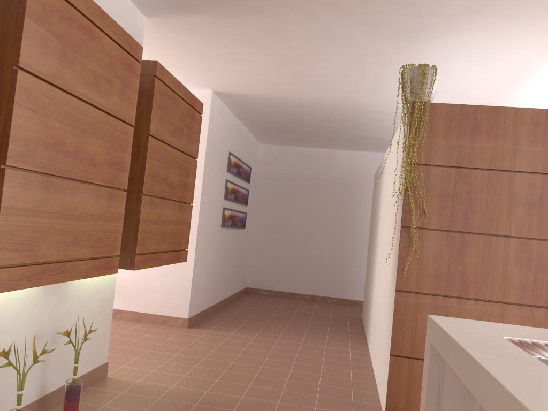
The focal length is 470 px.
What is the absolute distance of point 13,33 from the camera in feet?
5.32

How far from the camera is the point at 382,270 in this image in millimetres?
4035

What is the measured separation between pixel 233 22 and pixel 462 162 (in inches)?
70.6

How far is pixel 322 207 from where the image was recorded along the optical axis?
25.5ft

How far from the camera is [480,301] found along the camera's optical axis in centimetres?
288

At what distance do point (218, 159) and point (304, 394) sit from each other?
3023mm

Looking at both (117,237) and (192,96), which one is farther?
(192,96)

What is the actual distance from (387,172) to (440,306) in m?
1.75

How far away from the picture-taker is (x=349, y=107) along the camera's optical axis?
5.15 meters

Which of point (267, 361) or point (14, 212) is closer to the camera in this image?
point (14, 212)

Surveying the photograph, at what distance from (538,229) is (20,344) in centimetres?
293

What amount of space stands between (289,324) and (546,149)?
11.7ft

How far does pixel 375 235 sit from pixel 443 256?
94.0 inches

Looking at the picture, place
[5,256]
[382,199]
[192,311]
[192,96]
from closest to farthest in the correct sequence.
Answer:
[5,256] < [192,96] < [382,199] < [192,311]

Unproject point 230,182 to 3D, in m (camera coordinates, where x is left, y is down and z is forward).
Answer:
(0.55, -0.30, 6.11)

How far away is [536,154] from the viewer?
9.48 feet

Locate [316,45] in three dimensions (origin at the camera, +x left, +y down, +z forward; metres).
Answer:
(-0.32, -1.19, 3.53)

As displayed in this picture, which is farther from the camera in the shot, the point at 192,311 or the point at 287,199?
the point at 287,199

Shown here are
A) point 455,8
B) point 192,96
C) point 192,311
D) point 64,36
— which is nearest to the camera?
point 64,36

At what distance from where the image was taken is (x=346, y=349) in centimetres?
467

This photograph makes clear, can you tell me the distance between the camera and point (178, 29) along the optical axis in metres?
3.49

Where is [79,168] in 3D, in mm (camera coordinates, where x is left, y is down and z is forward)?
(830, -159, 2026)

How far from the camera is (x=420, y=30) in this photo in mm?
3115
